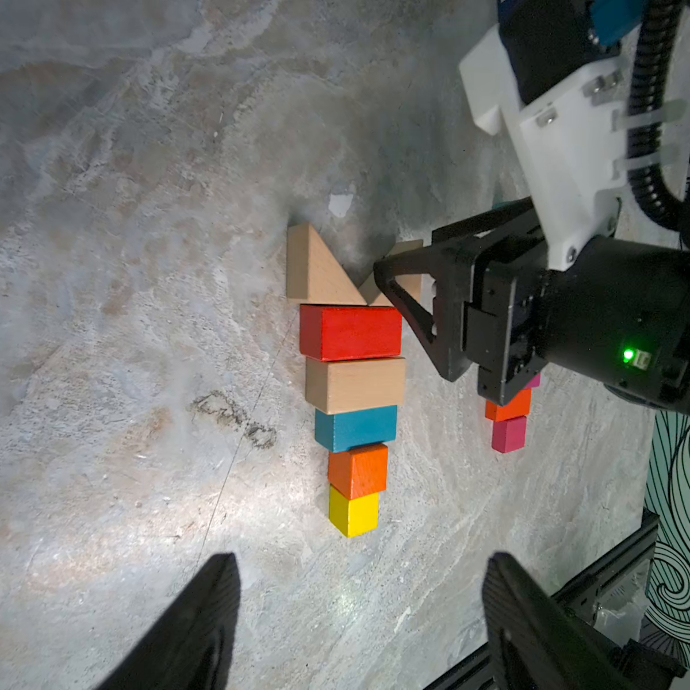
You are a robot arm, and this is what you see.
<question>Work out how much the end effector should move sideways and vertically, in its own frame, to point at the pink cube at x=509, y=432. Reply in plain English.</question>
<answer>Aligning the claw with the pink cube at x=509, y=432 in the gripper frame takes 13.8 centimeters right and 13.2 centimeters down.</answer>
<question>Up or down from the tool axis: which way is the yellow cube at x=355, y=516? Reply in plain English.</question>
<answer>It's down in the gripper's frame.</answer>
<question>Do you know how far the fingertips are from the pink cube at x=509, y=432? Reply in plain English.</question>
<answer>The pink cube at x=509, y=432 is 29.2 centimeters away.</answer>
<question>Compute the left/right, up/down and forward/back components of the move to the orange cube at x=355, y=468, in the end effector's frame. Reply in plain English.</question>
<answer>Shift 0.2 centimeters left, 8.5 centimeters down and 12.6 centimeters forward.</answer>
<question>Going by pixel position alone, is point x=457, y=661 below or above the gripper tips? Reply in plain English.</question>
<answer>Point x=457, y=661 appears below the gripper tips in the camera image.</answer>
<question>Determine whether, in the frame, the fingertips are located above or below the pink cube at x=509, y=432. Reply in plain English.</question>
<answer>In the frame, the fingertips are below the pink cube at x=509, y=432.</answer>
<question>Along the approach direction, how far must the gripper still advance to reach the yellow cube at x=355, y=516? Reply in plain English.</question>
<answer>Approx. 12.0 centimeters.</answer>
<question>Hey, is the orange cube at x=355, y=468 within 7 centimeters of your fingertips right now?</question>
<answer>nope</answer>
